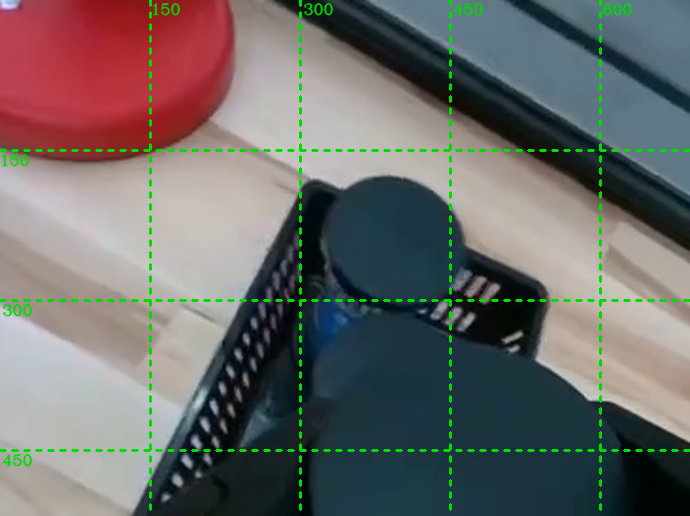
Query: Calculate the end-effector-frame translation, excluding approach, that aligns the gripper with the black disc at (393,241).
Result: 14 millimetres left, 12 millimetres up
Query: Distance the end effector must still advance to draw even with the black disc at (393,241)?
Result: 92 millimetres
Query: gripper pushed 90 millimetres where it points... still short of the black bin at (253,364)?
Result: yes
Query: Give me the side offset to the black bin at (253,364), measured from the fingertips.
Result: 70 millimetres left
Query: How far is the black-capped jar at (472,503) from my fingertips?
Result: 33 millimetres
